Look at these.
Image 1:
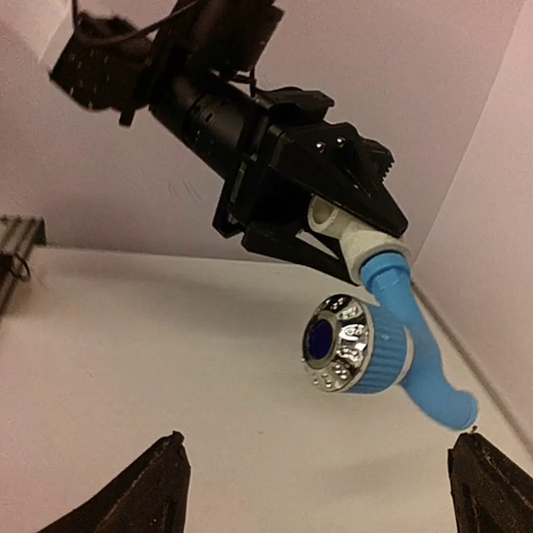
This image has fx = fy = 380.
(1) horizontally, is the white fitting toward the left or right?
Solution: right
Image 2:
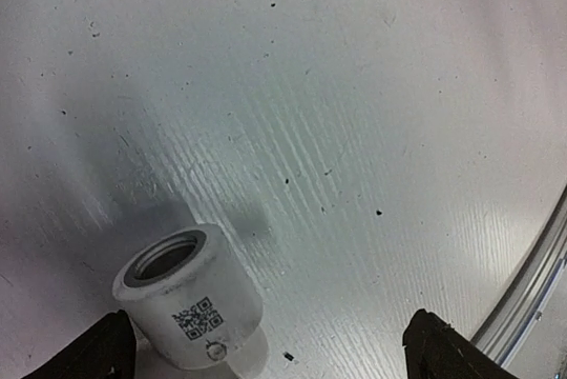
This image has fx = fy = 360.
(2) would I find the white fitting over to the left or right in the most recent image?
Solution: left
